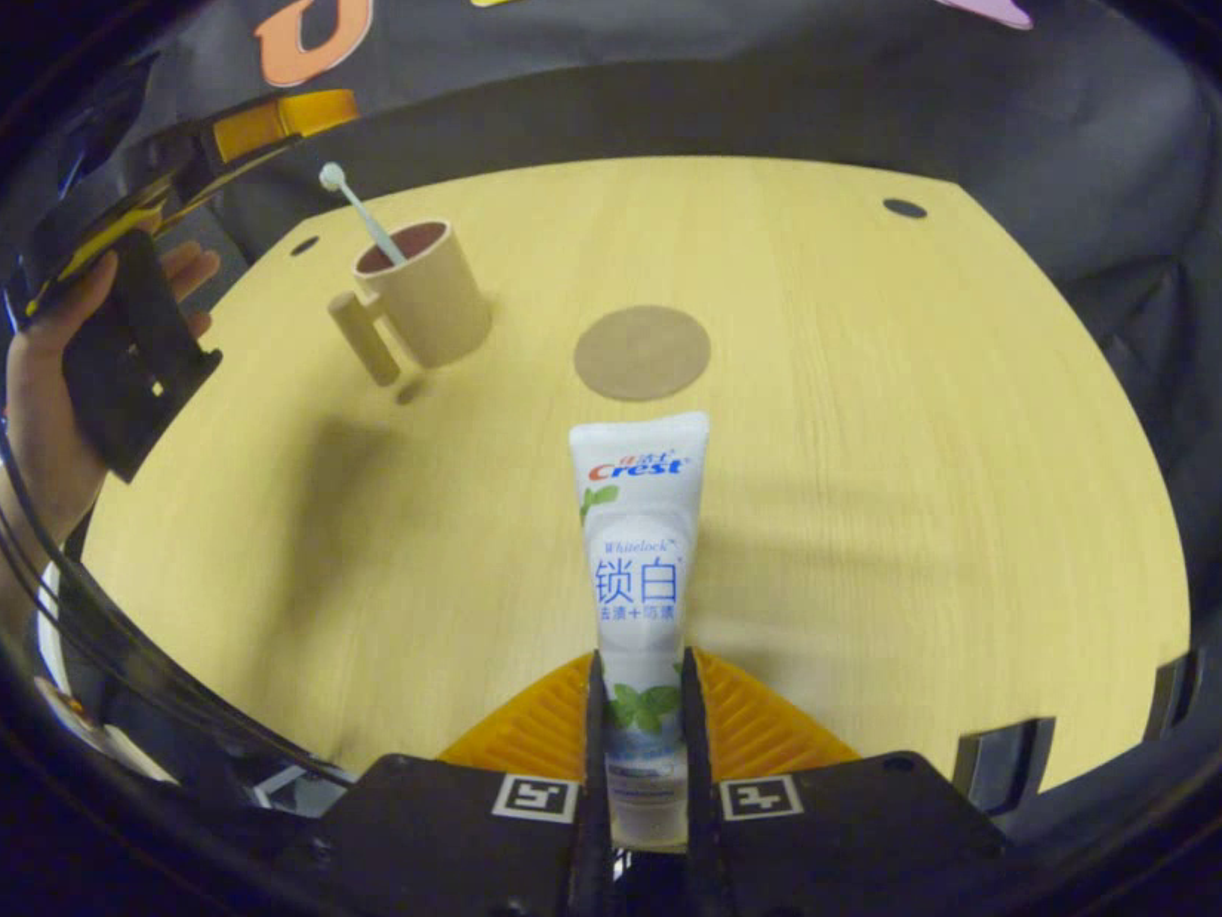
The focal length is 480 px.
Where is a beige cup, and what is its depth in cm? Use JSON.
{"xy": [422, 294], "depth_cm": 25.9}
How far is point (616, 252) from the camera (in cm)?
36.9
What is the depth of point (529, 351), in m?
0.31
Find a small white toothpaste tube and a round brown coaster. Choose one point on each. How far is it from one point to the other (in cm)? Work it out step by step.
Small white toothpaste tube: pixel (633, 457), depth ≈ 14.3 cm
Round brown coaster: pixel (640, 356), depth ≈ 29.3 cm
Offset across the image ≈ 6.7 cm
Depth offset = 29.3 - 14.3 = 15.0 cm
Straight-line distance = √(offset across the image² + depth offset²) = √(6.7² + 15.0²) = 16.4 cm
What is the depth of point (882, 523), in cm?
21.4
